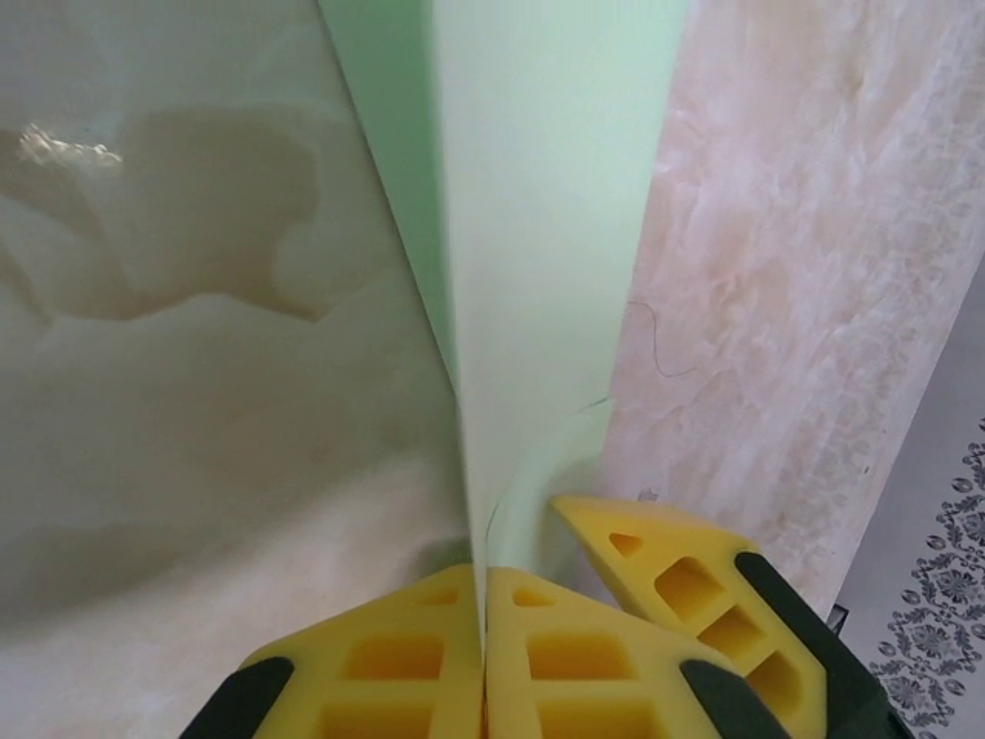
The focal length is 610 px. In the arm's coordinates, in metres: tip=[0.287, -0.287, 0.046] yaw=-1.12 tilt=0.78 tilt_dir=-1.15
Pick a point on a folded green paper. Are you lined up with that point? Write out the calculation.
Folded green paper: pixel (539, 231)
Spot straight below the gripper: (368, 501)
Error right in the picture ~ 0.042 m
Error up in the picture ~ 0.044 m
Picture right, in the arm's axes = (cos(yaw), sin(yaw)) = (cos(-1.12), sin(-1.12)) = (0.436, -0.900)
Picture up, in the arm's axes = (-sin(yaw), cos(yaw)) = (0.900, 0.436)
Move = error right * picture right + error up * picture up = 0.042 * (0.436, -0.900) + 0.044 * (0.900, 0.436) = (0.058, -0.019) m
New position = tip + move = (0.287, -0.287) + (0.058, -0.019) = (0.345, -0.306) m
Length of the move = sqrt(0.058**2 + (-0.019)**2) = 0.061 m
Lined up (within 0.02 m)? 0.061 >= 0.02, so no
